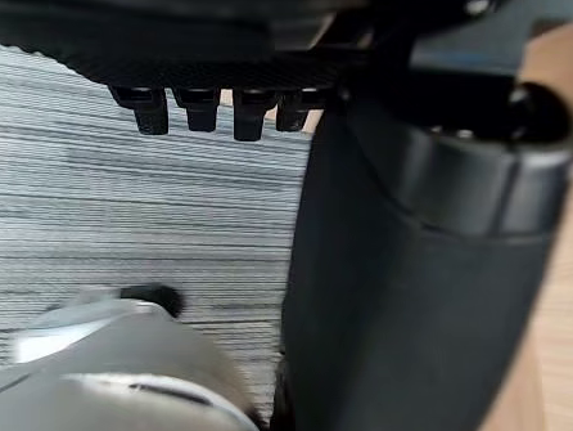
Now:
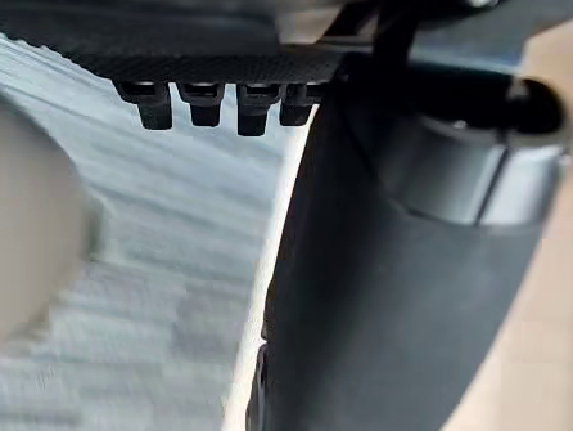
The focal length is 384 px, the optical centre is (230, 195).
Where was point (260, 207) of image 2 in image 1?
hidden
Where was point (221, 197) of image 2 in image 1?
[277, 232]
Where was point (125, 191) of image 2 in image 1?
[193, 254]
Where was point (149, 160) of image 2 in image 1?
[205, 220]
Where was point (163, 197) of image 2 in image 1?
[226, 249]
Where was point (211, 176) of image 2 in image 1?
[262, 217]
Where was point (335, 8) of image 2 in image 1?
on the gripper
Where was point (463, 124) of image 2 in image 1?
on the gripper
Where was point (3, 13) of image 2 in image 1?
on the gripper
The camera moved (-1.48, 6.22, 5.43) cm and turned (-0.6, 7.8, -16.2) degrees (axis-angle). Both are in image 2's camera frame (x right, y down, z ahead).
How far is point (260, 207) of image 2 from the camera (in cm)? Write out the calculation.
Match in image 1: hidden, so can't triangulate
Estimated depth: about 64.9 cm
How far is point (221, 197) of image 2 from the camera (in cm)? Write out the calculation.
Match in image 1: (277, 232)
Lens distortion: small
With the camera's turn undone = (277, 232) rotated by (0.6, -7.8, 16.2) degrees = (214, 232)
Parallax in y = 232 - 197 = 35 px
Pixels from centre = 232 - 195 = 37 px
Depth = (focal length * move down - pixels from centre * move ahead) / parallax = (384 * 6.22 - 37 * 5.43) / 35 = (2388.48 - 200.91) / 35 = 2187.57 / 35 = 62.5 cm
